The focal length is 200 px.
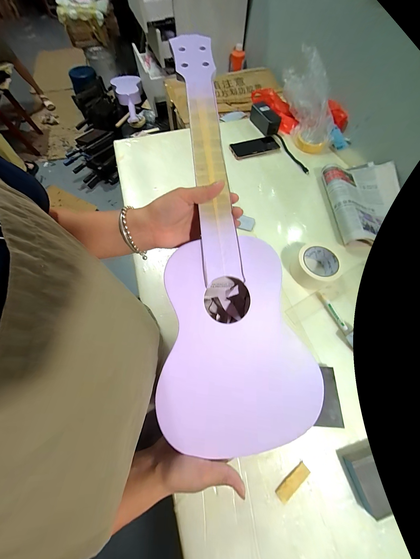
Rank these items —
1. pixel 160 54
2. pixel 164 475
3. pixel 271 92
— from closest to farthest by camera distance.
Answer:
pixel 164 475 < pixel 271 92 < pixel 160 54

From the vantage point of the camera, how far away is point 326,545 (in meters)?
0.295

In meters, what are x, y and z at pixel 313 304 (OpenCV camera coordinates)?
(0.232, 0.056, 0.440)

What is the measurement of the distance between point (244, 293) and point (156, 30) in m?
1.634

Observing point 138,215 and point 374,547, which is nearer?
point 138,215

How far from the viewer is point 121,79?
4.380 ft

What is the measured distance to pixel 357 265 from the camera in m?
0.492

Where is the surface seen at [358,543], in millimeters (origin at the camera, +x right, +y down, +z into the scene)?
(224, 399, 295)

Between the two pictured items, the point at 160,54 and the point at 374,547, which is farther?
the point at 160,54

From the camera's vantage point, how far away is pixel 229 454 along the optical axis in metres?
0.237

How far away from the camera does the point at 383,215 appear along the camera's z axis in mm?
532

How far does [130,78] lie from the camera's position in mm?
1371

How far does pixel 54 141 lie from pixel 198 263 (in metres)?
2.628

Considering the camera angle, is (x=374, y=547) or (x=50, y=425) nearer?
(x=50, y=425)

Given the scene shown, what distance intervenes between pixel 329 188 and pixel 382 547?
0.707 metres

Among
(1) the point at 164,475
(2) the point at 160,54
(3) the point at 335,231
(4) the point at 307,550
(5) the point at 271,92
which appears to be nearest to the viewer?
(1) the point at 164,475

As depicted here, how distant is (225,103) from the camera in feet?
2.792

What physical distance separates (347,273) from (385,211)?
0.239 meters

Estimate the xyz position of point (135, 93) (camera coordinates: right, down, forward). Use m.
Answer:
(-0.526, -1.320, 1.386)

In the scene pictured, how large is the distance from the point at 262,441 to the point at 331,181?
63.2 cm

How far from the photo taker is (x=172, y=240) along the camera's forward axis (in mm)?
261

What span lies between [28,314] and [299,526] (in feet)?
1.558

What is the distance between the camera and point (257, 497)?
0.313 m
